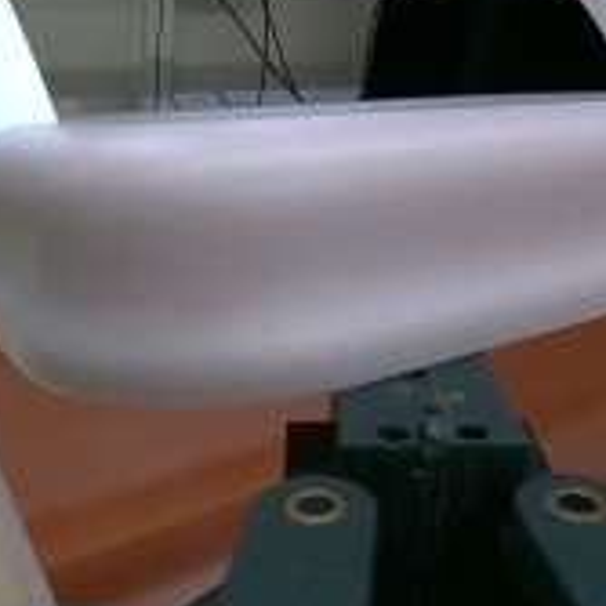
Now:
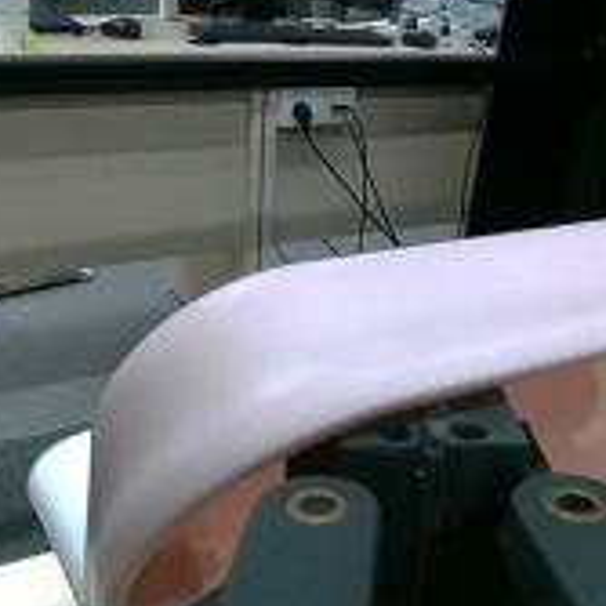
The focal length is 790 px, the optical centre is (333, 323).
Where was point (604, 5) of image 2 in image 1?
out of view
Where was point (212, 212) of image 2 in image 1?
[107, 52]
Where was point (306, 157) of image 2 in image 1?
[208, 2]
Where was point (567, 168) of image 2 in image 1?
[466, 23]
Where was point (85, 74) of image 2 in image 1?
out of view
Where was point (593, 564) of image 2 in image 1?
on the gripper
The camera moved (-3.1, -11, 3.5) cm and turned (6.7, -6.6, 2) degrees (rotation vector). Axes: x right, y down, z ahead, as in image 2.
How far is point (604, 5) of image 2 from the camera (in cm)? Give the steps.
Match in image 1: out of view, so can't triangulate
Depth by eye ≈ 130.2 cm
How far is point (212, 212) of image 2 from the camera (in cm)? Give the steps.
Match in image 1: (107, 52)
Lens distortion: small
Corrected for the turn = (107, 52) rotated by (-6.7, 6.6, -2) degrees = (201, 163)
Shift in y = 163 − 212 = -49 px
Pixels from centre = 163 − 323 = -160 px
Depth = (focal length × move down − pixels from centre × move ahead) / shift = (790 × (-11) − (-160) × 3.5) / (-49) = (-8690 − (-560)) / (-49) = -8130 / (-49) = 165.9 cm
